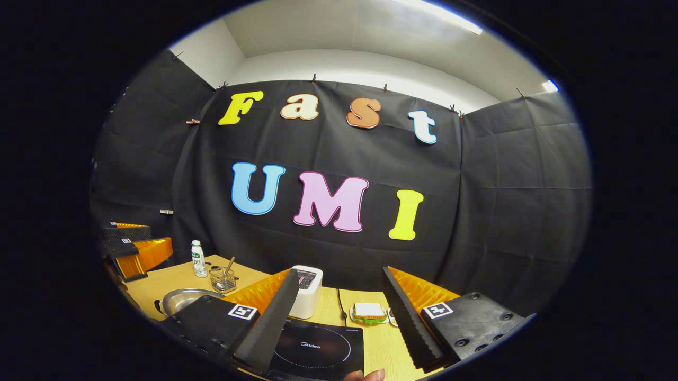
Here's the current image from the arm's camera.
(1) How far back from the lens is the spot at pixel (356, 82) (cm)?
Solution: 106.3 cm
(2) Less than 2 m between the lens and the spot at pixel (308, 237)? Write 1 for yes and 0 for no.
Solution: 1
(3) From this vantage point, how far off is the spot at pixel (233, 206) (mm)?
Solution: 847 mm
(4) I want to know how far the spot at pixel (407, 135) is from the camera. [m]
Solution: 0.977 m
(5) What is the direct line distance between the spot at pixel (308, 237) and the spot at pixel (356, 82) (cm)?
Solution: 129.8 cm
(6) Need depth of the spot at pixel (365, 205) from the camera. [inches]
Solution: 36.3 in
